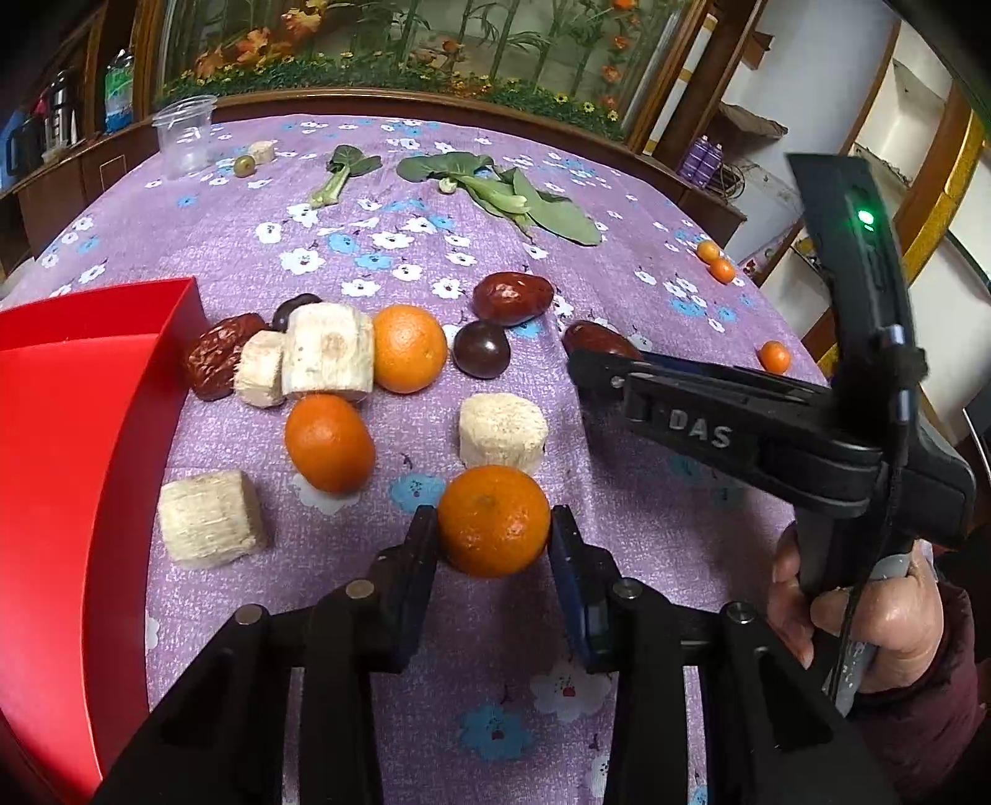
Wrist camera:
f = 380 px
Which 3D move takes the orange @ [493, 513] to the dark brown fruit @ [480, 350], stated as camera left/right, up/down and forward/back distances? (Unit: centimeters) left: 1cm, then up: 6cm, then forward: 6cm
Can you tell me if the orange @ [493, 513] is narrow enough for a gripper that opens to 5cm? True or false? true
